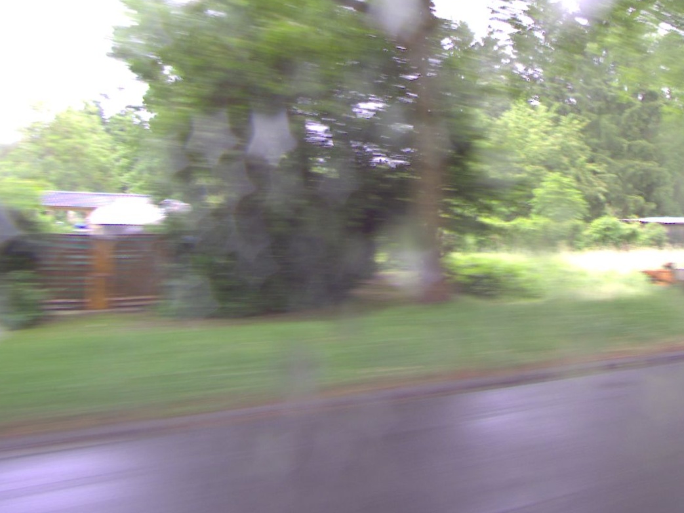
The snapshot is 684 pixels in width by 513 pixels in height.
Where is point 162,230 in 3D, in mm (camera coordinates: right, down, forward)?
(-4796, -699, 17992)

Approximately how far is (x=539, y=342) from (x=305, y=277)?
40.2ft

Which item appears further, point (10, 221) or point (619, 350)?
point (10, 221)

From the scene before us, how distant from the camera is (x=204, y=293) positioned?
17461 millimetres

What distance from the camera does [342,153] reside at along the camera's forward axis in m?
19.6

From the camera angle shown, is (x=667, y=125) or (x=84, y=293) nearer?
(x=84, y=293)

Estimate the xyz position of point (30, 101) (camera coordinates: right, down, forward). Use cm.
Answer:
(-2237, -1084, 4854)

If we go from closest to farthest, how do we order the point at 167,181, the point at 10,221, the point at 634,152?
1. the point at 10,221
2. the point at 167,181
3. the point at 634,152

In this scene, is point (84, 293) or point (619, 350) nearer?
point (619, 350)

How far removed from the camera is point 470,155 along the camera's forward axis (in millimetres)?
18784

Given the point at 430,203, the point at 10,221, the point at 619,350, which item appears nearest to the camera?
the point at 619,350

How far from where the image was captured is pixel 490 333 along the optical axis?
23.6 ft

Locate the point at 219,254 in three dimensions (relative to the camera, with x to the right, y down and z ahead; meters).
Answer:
(-3.16, -0.06, 17.25)

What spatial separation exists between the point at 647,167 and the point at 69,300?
145 ft

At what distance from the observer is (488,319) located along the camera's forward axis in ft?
25.5

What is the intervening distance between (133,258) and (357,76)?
25.3 feet

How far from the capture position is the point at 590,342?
6.98 meters

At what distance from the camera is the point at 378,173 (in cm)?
1877

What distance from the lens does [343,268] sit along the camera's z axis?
18916 mm

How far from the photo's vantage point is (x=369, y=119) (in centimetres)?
2047

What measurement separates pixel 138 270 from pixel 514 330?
13.2 meters

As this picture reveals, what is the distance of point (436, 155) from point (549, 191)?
31.5m

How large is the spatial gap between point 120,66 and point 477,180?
411 inches
